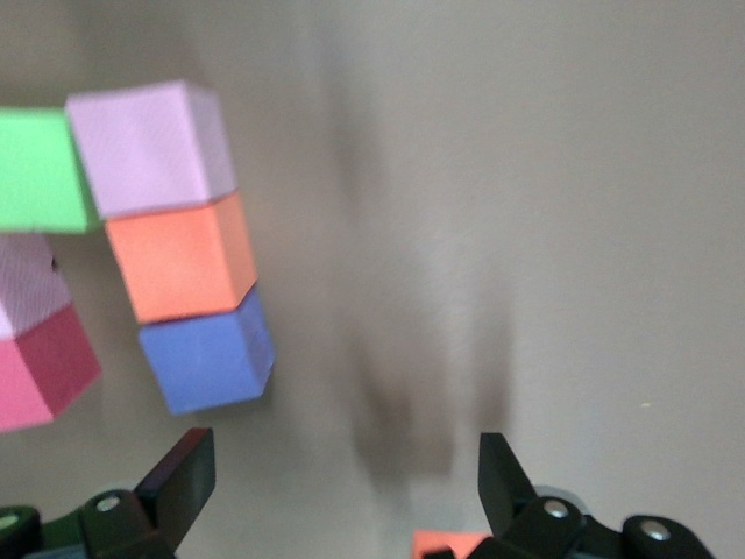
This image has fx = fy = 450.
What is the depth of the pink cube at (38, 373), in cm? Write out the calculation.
True size ~ 5.4 cm
Opposite edges: (20, 336), (58, 413)
Size in the image = sqrt((58 - 20)**2 + (413 - 336)**2) = 86 px
Distance from the camera = focal length * true size / size in the image = 450 * 5.4 / 86 = 28.3 cm
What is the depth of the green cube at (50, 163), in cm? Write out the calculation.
True size ~ 6.3 cm
Opposite edges: (50, 108), (50, 232)
Size in the image = 232 - 108 = 124 px
Distance from the camera = focal length * true size / size in the image = 450 * 6.3 / 124 = 22.9 cm
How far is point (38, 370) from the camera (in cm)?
27.2
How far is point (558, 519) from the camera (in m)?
0.101
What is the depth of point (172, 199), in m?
0.238
